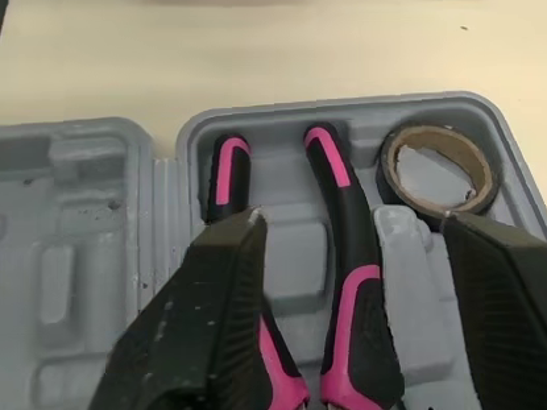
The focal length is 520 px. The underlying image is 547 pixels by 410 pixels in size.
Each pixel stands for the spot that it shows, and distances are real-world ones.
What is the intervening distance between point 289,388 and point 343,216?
0.179 ft

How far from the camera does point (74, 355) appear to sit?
155 millimetres

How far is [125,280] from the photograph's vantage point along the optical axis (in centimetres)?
15.3

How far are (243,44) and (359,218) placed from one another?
11.1 centimetres

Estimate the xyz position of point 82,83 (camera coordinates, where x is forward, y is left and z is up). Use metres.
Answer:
(0.220, 0.079, 0.050)

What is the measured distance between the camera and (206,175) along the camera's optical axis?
0.182 metres

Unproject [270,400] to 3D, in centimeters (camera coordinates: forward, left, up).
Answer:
(13.7, 0.1, -5.1)

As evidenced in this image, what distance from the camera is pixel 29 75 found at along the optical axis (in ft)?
0.733

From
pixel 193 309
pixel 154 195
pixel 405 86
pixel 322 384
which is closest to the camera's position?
pixel 193 309

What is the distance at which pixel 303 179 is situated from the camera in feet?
0.606

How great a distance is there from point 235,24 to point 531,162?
14.4cm

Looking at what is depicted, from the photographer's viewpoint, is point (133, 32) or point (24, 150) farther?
point (133, 32)

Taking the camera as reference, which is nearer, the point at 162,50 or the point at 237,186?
the point at 237,186

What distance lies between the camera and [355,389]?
0.136 m

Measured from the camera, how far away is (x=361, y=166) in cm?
18.8

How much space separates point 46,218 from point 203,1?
129 mm

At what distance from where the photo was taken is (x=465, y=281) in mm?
92

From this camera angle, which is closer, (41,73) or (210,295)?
(210,295)

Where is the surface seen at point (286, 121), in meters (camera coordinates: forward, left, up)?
(0.186, -0.005, 0.030)

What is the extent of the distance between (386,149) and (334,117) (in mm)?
22

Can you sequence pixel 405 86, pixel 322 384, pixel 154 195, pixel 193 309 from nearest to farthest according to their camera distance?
1. pixel 193 309
2. pixel 322 384
3. pixel 154 195
4. pixel 405 86

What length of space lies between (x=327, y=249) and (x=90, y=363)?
0.078 metres

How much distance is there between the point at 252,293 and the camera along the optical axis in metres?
0.086
